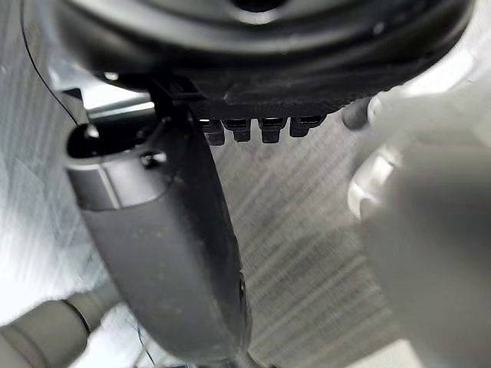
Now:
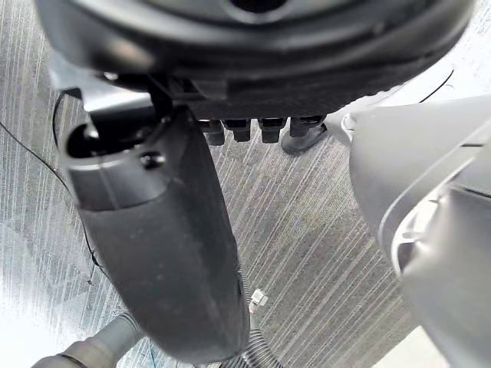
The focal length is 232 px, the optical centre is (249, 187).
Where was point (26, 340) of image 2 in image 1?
[27, 275]
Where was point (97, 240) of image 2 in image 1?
on the gripper
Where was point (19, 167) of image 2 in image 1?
[48, 117]
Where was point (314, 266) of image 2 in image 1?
[301, 269]
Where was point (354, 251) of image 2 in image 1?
[342, 264]
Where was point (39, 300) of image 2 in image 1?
[46, 242]
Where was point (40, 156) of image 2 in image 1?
[69, 110]
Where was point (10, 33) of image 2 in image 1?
out of view
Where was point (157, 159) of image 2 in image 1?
on the gripper
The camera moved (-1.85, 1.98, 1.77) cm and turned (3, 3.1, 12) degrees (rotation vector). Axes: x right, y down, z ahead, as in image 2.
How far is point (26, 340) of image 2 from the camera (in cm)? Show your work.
Same point in image 1: (27, 275)
Lens distortion: too large to triangulate
Depth by eye ≈ 109.0 cm
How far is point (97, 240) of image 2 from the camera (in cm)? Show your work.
Same point in image 1: it moves with the camera, so can't triangulate
Depth by eye ≈ 5.0 cm
